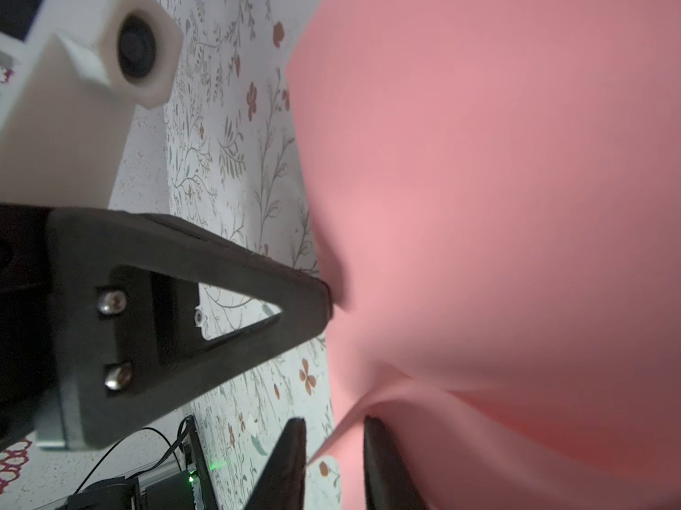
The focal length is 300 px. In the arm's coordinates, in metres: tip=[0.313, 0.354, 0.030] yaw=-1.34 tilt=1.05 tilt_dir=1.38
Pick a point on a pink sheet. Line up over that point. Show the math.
Pink sheet: at (511, 138)
Spot straight below the gripper: (360, 424)
Offset right in the picture ≈ 0.046 m
Offset up in the picture ≈ 0.075 m
Picture right, in the arm's axes = (cos(yaw), sin(yaw)) = (cos(-1.34), sin(-1.34)) = (0.229, -0.973)
Picture up, in the arm's axes = (-sin(yaw), cos(yaw)) = (0.973, 0.229)
Move = offset right × picture right + offset up × picture up = 0.046 × (0.229, -0.973) + 0.075 × (0.973, 0.229) = (0.084, -0.028) m
Goal = tip + move = (0.313, 0.354) + (0.084, -0.028) = (0.397, 0.326) m
Distance to move = √(0.084² + (-0.028)²) = 0.089 m
Lined up already (within 0.02 m)? 0.089 ≥ 0.02, so no
